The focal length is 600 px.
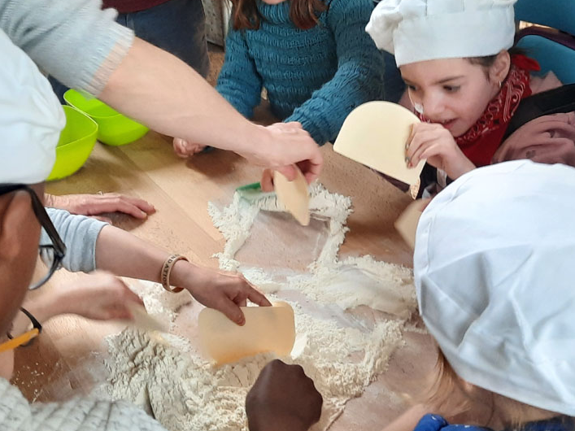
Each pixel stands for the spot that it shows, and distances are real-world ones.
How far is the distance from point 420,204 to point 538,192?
0.51m

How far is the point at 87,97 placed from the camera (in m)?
1.47

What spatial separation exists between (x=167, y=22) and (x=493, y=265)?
1233 millimetres

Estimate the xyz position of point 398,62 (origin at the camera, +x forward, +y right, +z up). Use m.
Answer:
(1.13, 0.21, 0.29)

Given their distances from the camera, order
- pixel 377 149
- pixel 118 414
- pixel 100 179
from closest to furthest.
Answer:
pixel 118 414 < pixel 377 149 < pixel 100 179

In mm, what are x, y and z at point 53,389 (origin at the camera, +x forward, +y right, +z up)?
(877, -343, -255)

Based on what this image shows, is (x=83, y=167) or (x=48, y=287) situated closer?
(x=48, y=287)

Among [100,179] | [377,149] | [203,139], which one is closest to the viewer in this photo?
[203,139]

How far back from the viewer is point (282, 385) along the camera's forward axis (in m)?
0.80

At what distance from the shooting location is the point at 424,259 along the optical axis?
2.02ft

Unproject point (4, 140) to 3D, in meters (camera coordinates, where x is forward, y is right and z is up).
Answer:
(0.48, -0.23, 0.06)

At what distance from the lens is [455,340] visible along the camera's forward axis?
0.60 m

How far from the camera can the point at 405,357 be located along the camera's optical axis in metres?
0.89

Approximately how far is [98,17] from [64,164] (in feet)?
2.01

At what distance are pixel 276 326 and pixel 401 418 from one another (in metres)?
0.22

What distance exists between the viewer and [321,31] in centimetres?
142

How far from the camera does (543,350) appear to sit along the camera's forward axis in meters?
0.53

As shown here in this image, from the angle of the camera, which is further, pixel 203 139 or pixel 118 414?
pixel 203 139

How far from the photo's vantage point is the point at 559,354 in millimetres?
531

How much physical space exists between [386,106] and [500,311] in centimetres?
57

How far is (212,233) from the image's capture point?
3.72 feet

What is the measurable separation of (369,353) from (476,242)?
383mm
